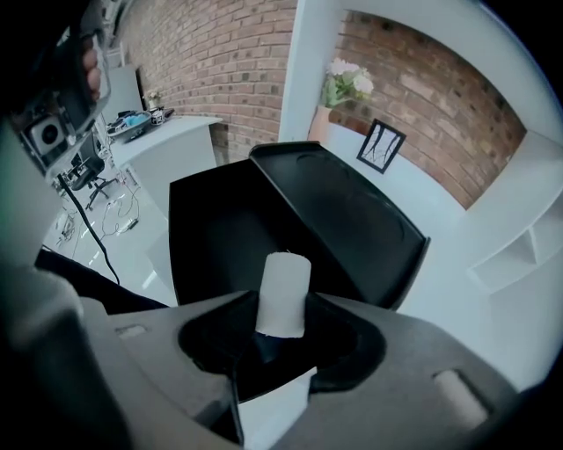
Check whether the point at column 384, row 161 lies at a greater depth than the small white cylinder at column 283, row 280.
yes
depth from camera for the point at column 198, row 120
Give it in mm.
611 millimeters
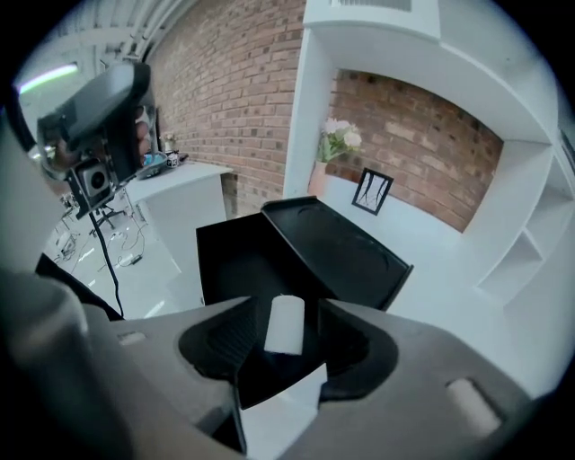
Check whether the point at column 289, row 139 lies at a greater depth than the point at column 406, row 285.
no
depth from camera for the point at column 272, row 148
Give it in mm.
677 millimeters
